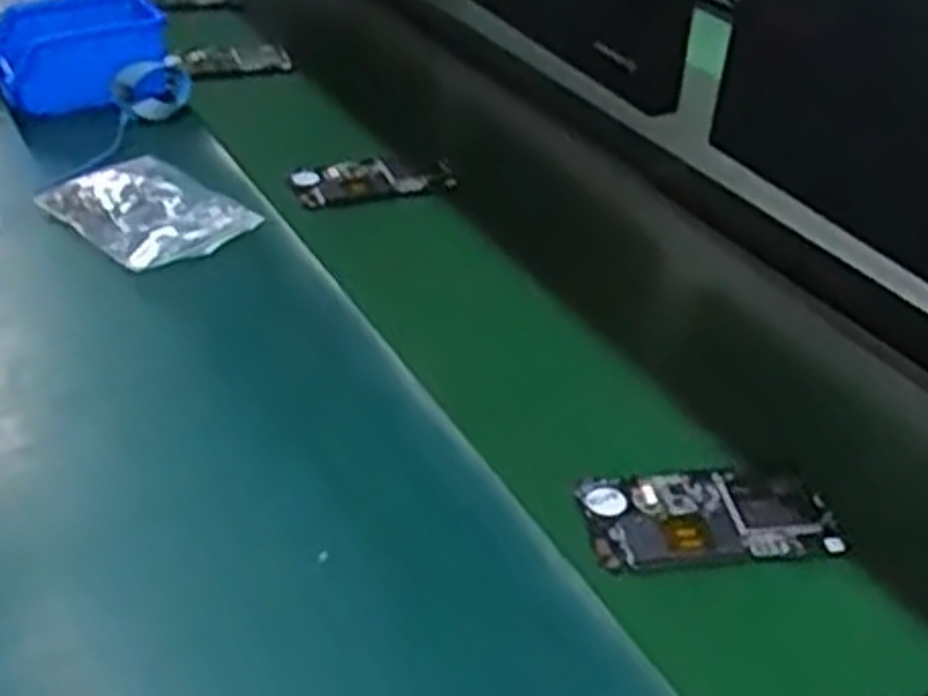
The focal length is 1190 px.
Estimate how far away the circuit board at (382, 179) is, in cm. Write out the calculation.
Opposite edges: (292, 190), (450, 168)
Real size ≈ 12.4 cm
Size in pixels = √((450 - 292)² + (190 - 168)²) = 160 px
Distance from the camera = focal length · real size / size in pixels = 1190 · 12.4 / 160 = 92.2 cm
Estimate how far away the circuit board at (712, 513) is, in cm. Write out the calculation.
Opposite edges: (585, 528), (827, 509)
Real size ≈ 12.3 cm
Size in pixels = √((827 - 585)² + (528 - 509)²) = 243 px
Distance from the camera = focal length · real size / size in pixels = 1190 · 12.3 / 243 = 60.2 cm
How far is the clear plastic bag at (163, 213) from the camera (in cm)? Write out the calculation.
Opposite edges: (35, 199), (262, 222)
Real size ≈ 15.9 cm
Size in pixels = √((262 - 35)² + (222 - 199)²) = 228 px
Distance from the camera = focal length · real size / size in pixels = 1190 · 15.9 / 228 = 83.0 cm
